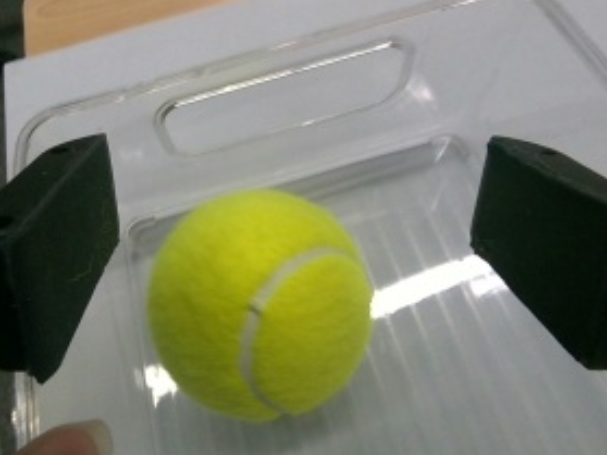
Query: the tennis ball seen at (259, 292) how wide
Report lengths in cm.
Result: Just about 5.8 centimetres.
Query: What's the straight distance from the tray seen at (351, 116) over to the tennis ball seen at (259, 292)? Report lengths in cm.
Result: approx 12.6 centimetres
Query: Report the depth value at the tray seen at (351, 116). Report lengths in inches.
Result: It's 8.4 inches away.
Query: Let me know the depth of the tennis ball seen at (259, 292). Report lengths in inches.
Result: Approximately 4.4 inches.
